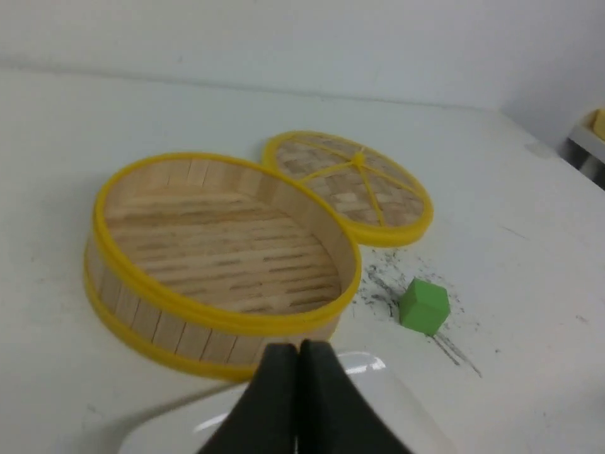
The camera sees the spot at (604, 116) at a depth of 1296 mm.
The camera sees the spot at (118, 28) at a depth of 725 mm.
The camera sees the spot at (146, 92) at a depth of 740 mm.
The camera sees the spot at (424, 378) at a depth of 495 mm.
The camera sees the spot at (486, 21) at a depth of 999 mm.
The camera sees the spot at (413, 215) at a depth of 679 mm.
